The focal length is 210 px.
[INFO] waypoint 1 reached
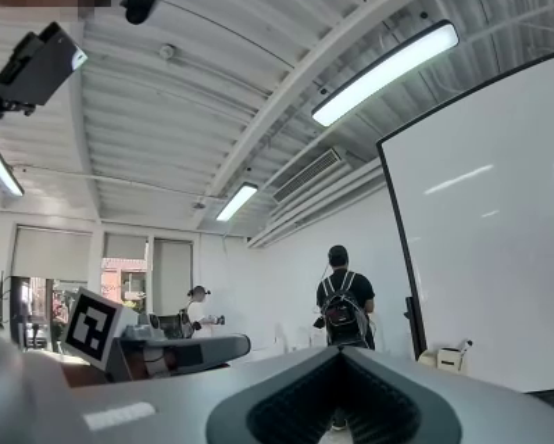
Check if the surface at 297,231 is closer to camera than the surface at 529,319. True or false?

false

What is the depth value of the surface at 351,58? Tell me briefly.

Somewhere near 4.5 feet.

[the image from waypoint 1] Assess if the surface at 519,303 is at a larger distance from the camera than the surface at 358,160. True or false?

false

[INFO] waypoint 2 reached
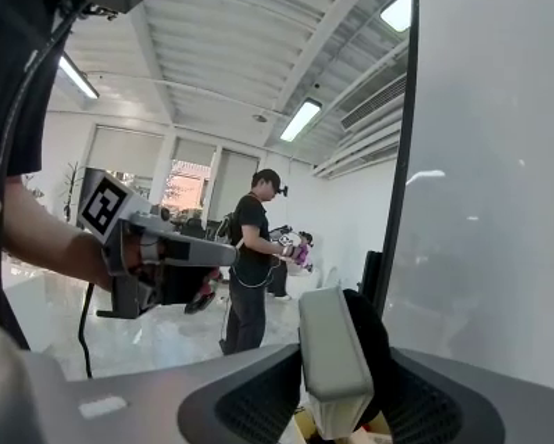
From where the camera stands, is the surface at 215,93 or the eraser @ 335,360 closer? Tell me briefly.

That's the eraser @ 335,360.

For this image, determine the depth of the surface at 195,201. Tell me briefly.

It's roughly 13.6 feet from the lens.

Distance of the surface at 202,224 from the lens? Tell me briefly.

It's 13.6 feet away.

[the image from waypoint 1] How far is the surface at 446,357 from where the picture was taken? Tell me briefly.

I'd say 1.1 feet.

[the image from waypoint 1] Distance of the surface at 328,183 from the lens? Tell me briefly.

Maybe 8.8 feet.

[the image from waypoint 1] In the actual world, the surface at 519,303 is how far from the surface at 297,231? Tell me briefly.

They're about 12.1 feet apart.

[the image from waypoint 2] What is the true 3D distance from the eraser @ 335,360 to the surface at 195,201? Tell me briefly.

~14.5 feet

